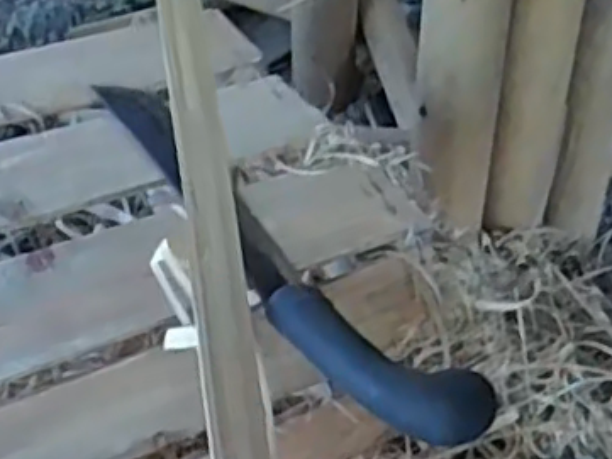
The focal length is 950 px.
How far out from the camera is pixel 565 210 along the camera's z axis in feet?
3.567

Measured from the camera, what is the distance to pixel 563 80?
0.972 metres

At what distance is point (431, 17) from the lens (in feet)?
2.919

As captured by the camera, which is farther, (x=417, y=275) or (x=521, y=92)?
(x=521, y=92)

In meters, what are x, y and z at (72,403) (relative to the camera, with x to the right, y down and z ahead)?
(-0.137, 0.102, 0.549)

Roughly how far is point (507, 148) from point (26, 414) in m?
0.617

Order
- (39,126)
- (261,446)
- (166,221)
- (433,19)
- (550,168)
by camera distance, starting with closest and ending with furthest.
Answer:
1. (261,446)
2. (166,221)
3. (39,126)
4. (433,19)
5. (550,168)

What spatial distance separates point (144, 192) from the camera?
642mm

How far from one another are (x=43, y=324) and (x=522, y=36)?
571 millimetres

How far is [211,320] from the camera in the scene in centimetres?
26.9

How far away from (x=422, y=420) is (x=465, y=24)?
0.478m

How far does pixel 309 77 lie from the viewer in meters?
1.388

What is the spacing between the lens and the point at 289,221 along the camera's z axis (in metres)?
0.621

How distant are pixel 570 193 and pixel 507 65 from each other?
216 mm

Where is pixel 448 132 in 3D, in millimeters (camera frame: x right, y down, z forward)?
(139, -94, 937)

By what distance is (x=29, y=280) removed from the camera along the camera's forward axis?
568mm

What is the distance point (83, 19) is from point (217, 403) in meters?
1.378

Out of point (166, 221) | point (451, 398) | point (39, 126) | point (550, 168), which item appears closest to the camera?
point (451, 398)

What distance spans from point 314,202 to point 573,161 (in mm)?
504

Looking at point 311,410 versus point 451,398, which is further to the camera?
point 311,410

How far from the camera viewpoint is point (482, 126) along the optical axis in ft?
3.140

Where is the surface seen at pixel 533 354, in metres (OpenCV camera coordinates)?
(0.196, 0.109, 0.819)

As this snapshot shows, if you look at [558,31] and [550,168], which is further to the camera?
[550,168]
